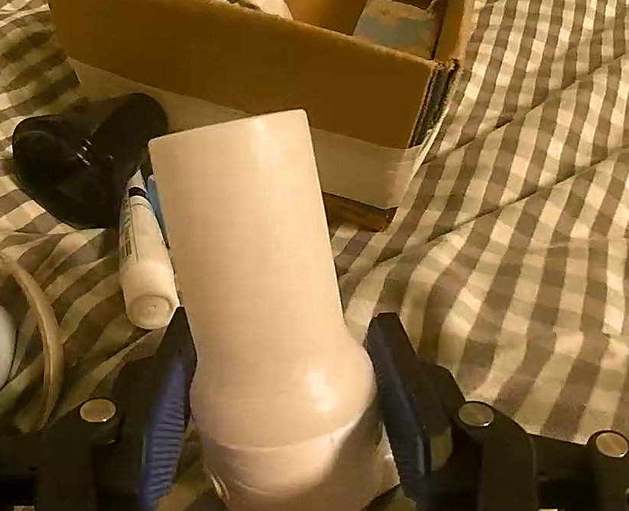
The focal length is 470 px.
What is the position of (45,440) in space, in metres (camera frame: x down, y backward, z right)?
(0.032, -0.065, -0.043)

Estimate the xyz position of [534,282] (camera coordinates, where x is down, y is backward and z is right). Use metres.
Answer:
(0.012, -0.169, 0.084)

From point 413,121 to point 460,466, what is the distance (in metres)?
0.119

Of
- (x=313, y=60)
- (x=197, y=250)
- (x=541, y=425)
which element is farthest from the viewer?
(x=313, y=60)

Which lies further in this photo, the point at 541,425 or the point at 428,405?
the point at 541,425

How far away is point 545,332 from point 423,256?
0.056m

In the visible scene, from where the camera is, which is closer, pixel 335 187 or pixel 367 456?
pixel 367 456

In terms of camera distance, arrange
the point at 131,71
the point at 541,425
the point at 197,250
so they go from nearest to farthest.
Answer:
1. the point at 197,250
2. the point at 541,425
3. the point at 131,71

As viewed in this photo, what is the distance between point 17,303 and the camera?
0.165 m

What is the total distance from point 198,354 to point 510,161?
197 mm

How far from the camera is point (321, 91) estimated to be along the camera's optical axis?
15.9 centimetres

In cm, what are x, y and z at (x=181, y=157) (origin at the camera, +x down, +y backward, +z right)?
(-1.6, -7.4, -2.2)

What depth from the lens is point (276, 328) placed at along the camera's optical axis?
0.273ft

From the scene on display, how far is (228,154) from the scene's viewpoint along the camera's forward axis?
0.241 ft

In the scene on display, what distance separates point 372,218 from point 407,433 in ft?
0.503

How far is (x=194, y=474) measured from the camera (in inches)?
4.64

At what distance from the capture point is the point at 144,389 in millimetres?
83

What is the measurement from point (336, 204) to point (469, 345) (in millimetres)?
108

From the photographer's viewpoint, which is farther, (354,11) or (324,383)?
(354,11)

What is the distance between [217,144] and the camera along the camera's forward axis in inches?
2.87

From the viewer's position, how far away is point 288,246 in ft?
0.266

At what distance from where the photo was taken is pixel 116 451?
6.9 centimetres

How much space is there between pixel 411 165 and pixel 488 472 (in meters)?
0.140
